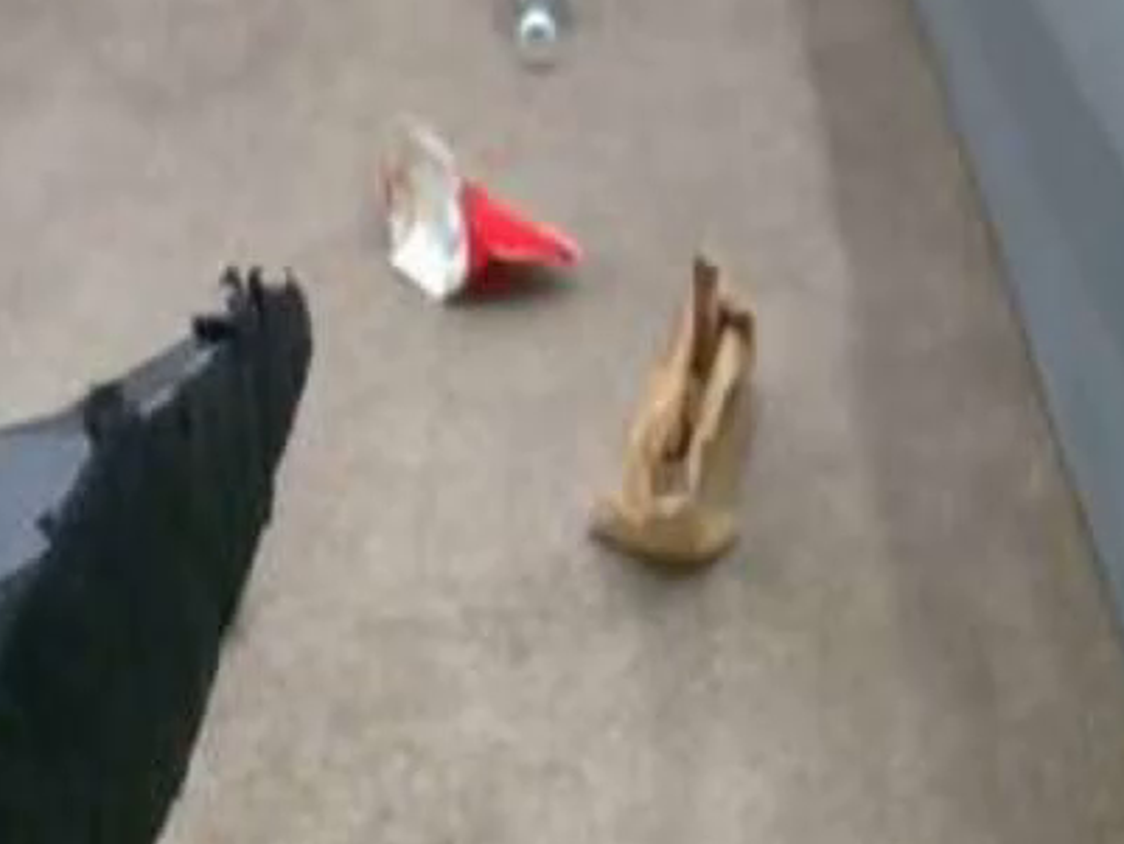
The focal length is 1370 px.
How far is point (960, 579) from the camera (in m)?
0.78
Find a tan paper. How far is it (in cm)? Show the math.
Location: (668, 511)
Edge pixels: (650, 558), (750, 315)
Size in the image = √((750 − 650)² + (558 − 315)²) = 263 px
Physical size ≈ 15.0 cm
Depth = focal length × physical size / size in the image = 1370 × 15.0 / 263 = 78.1 cm
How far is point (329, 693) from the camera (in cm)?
67.4
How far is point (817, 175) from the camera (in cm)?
114.4
